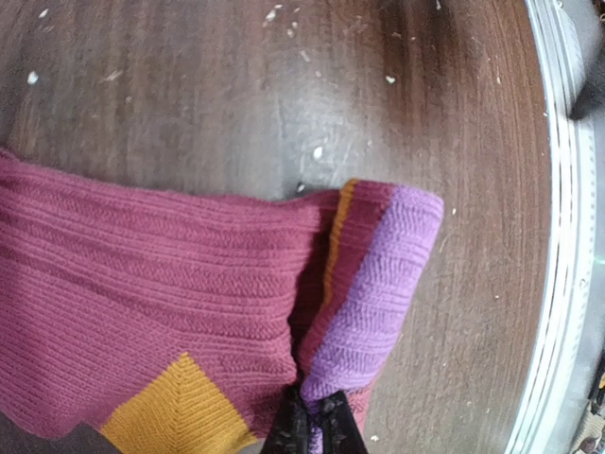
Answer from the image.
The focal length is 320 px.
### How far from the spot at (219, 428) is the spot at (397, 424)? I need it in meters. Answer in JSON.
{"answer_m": 0.087}

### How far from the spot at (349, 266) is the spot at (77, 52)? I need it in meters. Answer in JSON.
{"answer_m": 0.097}

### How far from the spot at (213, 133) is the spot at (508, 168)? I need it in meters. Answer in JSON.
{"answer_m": 0.150}

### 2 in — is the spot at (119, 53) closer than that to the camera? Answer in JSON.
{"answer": false}

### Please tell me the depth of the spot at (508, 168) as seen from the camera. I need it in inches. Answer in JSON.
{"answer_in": 5.8}

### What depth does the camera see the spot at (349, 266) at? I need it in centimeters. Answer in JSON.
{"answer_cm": 7.8}

